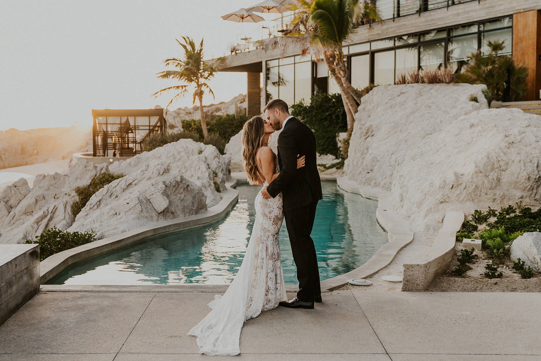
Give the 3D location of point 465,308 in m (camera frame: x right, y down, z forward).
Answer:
(1.91, 1.25, 4.73)

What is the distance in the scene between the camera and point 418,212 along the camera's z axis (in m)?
10.4

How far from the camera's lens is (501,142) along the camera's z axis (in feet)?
32.5

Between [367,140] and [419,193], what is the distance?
30.0ft

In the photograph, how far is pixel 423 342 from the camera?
155 inches

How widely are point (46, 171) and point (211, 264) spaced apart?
4621 centimetres

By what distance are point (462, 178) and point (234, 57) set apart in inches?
1294

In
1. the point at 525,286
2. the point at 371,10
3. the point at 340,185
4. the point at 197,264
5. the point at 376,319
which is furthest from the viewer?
the point at 371,10

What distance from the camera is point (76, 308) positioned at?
4.66 meters

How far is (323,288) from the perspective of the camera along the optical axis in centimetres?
554

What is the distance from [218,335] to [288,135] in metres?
1.87

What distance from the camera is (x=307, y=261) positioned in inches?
183

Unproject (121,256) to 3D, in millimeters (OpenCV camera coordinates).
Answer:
(-2654, 1358, 8625)

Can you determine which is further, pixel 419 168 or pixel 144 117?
pixel 144 117

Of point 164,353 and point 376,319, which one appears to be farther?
point 376,319

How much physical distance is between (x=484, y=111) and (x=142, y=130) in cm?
2573

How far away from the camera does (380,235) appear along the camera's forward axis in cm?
1042

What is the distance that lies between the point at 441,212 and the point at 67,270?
6907 millimetres

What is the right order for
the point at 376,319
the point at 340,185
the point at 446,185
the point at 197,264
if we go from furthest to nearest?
the point at 340,185 → the point at 446,185 → the point at 197,264 → the point at 376,319

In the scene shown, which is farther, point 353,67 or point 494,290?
point 353,67

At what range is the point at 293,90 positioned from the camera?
3438 cm

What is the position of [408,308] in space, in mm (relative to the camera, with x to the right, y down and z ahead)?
(1346, 1252, 4719)

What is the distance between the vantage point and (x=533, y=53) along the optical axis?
20656 millimetres
